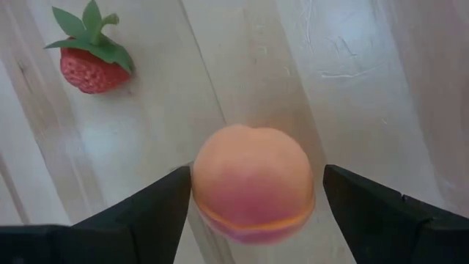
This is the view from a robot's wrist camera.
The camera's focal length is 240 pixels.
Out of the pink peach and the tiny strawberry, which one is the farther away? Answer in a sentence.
Comparing the tiny strawberry and the pink peach, the more distant object is the tiny strawberry.

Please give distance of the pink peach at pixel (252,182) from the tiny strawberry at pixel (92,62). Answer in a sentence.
The vector from the pink peach to the tiny strawberry has a length of 0.094 meters.

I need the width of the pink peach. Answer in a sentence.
The real-world width of the pink peach is close to 0.050 meters.

